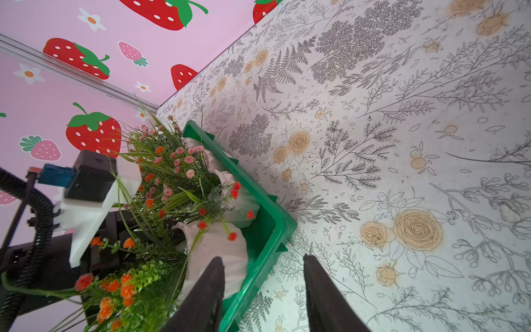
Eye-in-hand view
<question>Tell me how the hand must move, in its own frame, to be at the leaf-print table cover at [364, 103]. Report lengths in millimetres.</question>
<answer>The gripper should go 139 mm right, 42 mm up and 204 mm forward.</answer>
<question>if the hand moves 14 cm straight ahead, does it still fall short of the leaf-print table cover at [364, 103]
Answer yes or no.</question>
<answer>yes</answer>
